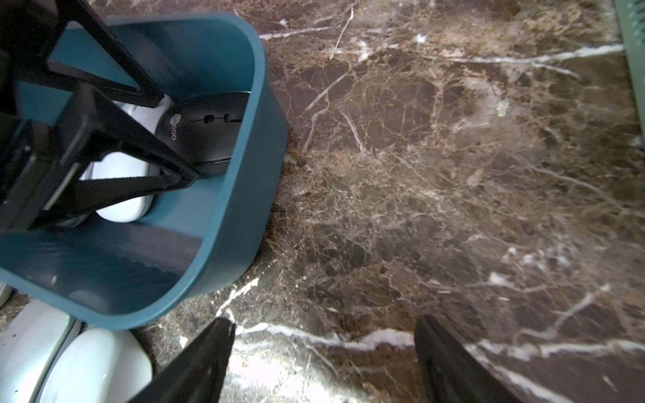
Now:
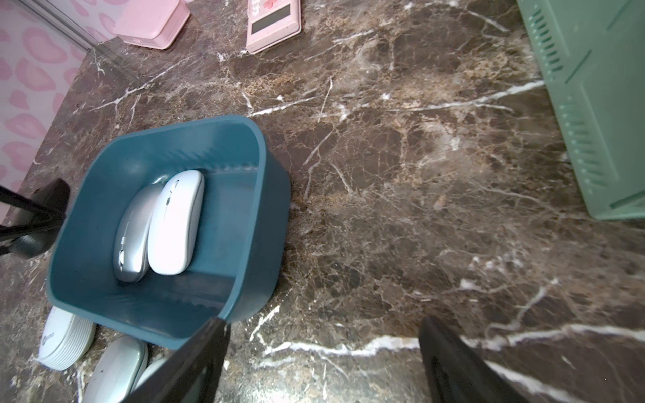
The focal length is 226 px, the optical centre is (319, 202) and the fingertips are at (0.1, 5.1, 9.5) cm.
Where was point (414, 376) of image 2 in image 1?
[420, 380]
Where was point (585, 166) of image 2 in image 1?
out of view
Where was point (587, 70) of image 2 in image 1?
out of view
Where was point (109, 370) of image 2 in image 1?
[24, 336]
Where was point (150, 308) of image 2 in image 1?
[87, 266]
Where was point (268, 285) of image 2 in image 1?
[247, 253]
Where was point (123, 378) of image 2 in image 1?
[44, 348]
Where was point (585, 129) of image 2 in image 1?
out of view
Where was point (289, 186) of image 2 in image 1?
[286, 133]
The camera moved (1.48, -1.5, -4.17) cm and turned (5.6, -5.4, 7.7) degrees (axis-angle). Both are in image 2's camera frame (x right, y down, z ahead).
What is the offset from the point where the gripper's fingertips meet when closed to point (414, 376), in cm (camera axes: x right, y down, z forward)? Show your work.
Same point in image 1: (420, 380)
Lens distortion: small
With the camera's turn undone = (420, 380) rotated by (-5.6, 5.4, -7.7) degrees = (486, 411)
Shift in x = 486 − 414 = 72 px
Pixels from centre = 486 − 319 = 167 px
Depth = (focal length × move right − pixels from centre × move ahead) / shift = (226 × 1.48 − 167 × (-4.17)) / 72 = (334.48 − (-696.39)) / 72 = 1030.87 / 72 = 14.3 cm
Right of the camera ≈ 6.0 cm
Down from the camera ≈ 10.3 cm
From the fingertips = (right, down, depth) − fingertips = (6.0, 10.3, 14.3) − (0.1, 5.1, 9.5) = (5.9, 5.2, 4.8) cm
Would closing now pinch that exact spot? no
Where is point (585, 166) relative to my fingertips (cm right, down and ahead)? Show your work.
Same point in image 1: out of view, so can't triangulate
Depth ≈ 13.9 cm
Right of the camera = (x − centre x) × depth / focal length = (585 − 319) × 13.9 / 226 = 16.4 cm
Down from the camera = (y − centre y) × depth / focal length = (166 − 202) × 13.9 / 226 = -2.2 cm
From the fingertips = (right, down, depth) − fingertips = (16.4, -2.2, 13.9) − (0.1, 5.1, 9.5) = (16.3, -7.3, 4.4) cm
Would closing now pinch that exact spot? no
